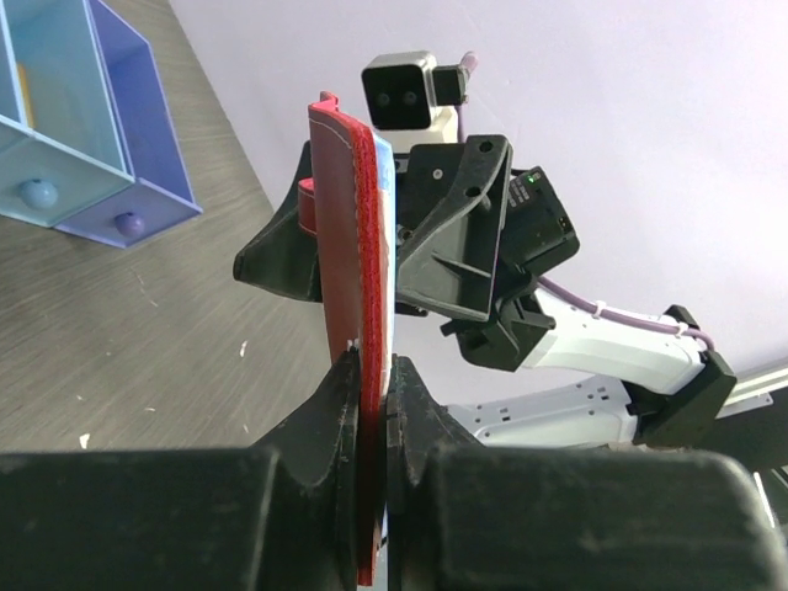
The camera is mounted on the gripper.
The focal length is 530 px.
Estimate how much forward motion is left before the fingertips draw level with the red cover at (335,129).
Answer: 15 mm.
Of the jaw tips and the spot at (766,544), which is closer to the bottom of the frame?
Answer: The spot at (766,544).
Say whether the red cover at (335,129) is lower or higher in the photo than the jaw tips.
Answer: Higher.
